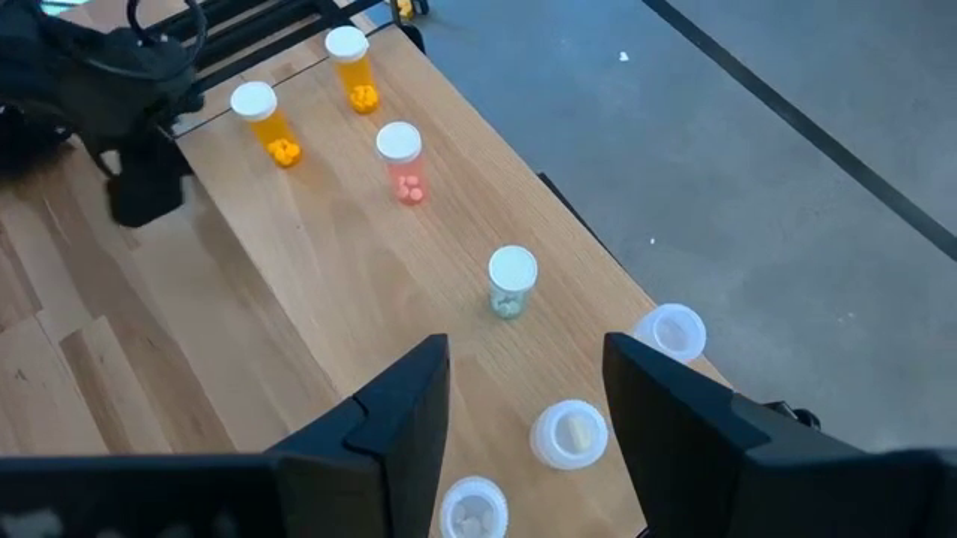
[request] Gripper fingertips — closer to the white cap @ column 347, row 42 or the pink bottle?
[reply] pink bottle
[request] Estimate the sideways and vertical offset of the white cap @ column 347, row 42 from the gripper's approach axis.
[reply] 10.4 cm left, then 8.4 cm up
